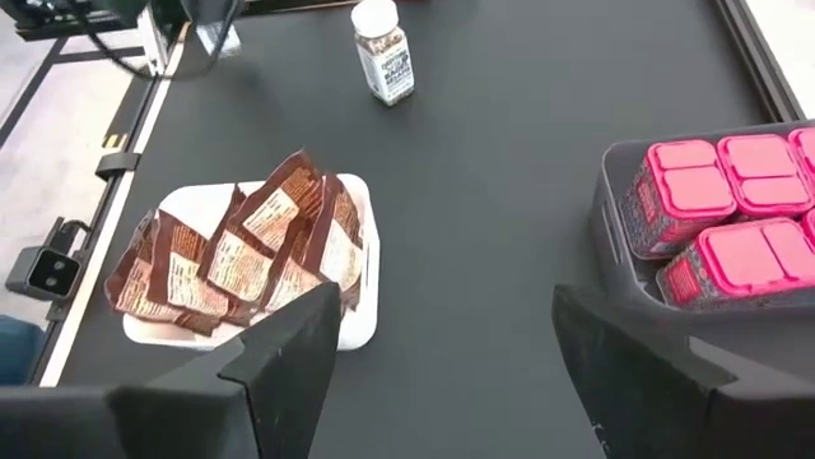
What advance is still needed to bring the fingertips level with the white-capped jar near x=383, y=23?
35.5 cm ahead.

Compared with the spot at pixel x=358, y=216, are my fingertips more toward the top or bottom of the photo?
The fingertips are closer to the bottom edge than the spot at pixel x=358, y=216.

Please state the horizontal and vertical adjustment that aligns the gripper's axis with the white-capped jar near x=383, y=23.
To center the white-capped jar near x=383, y=23 on the tool axis, the gripper moves 3.6 cm to the left and 10.6 cm up.

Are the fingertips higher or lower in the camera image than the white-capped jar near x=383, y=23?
In the camera image, the fingertips appear lower than the white-capped jar near x=383, y=23.

